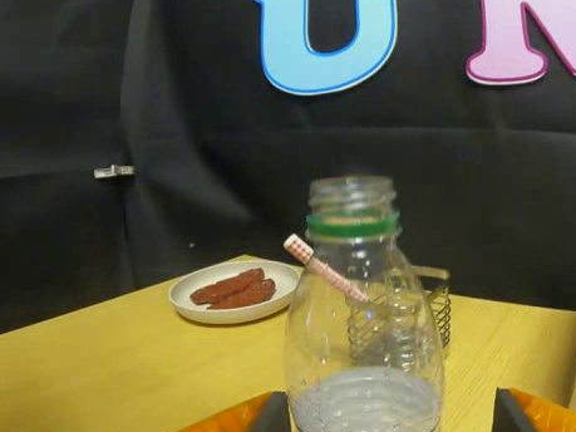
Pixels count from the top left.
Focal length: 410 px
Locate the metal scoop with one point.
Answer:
no metal scoop in view
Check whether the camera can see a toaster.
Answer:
no
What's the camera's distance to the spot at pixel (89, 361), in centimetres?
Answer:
43.8 centimeters
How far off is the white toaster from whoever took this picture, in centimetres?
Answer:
white toaster not found
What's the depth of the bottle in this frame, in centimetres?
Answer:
11.7 centimeters
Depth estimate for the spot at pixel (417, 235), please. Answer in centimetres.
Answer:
61.1 centimeters
